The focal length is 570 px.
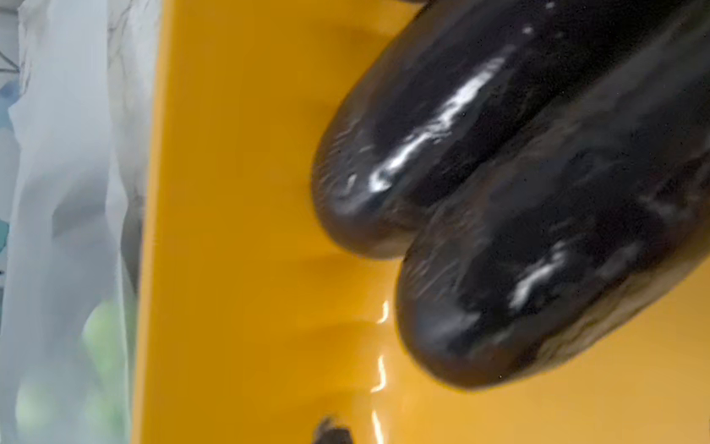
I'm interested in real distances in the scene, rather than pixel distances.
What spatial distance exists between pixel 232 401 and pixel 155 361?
0.085 ft

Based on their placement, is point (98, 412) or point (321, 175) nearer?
point (321, 175)

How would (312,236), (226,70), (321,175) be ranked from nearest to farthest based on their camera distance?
(321,175)
(226,70)
(312,236)

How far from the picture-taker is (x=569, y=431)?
146 mm

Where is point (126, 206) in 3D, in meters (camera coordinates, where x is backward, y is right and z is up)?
(-0.368, -0.120, 0.011)

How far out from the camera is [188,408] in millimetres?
183

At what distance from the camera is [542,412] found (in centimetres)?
15.3

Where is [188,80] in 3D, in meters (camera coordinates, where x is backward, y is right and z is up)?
(-0.156, -0.039, 0.034)

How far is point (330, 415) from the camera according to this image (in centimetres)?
20.5

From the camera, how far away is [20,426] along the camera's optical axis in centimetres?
38.0

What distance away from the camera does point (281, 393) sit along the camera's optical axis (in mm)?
195

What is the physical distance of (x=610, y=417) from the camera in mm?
135

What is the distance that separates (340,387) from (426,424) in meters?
0.032

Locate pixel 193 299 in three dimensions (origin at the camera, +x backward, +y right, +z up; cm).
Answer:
(-17.4, -4.0, -1.8)

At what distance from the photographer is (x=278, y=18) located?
0.525 ft

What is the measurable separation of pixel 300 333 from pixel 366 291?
0.023 metres

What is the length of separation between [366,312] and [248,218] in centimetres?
5.1

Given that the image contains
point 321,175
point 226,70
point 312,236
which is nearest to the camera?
point 321,175

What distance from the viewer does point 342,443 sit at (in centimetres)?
9.9

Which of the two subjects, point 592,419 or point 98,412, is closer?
point 592,419

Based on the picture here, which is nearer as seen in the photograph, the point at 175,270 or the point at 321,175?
the point at 321,175

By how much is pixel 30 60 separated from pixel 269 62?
0.529 m

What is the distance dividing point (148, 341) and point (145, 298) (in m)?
0.011
